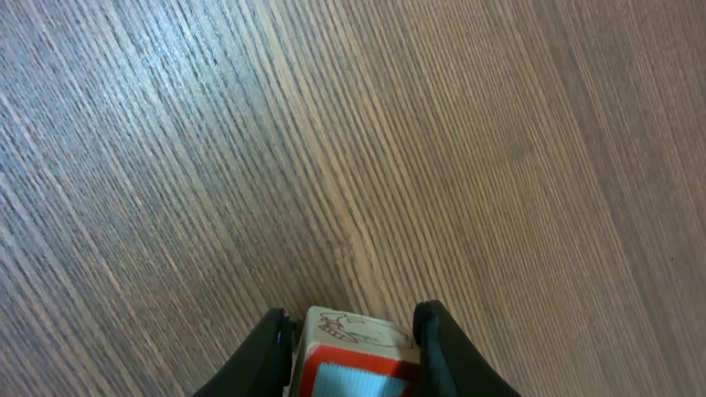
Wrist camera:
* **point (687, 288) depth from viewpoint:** 20 cm.
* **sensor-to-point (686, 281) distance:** 20 cm.
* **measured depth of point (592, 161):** 17 cm.
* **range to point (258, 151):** 11 cm.
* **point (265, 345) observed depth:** 7 cm.
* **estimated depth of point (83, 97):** 9 cm.
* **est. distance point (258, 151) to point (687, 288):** 25 cm.
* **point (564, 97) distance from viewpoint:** 17 cm.
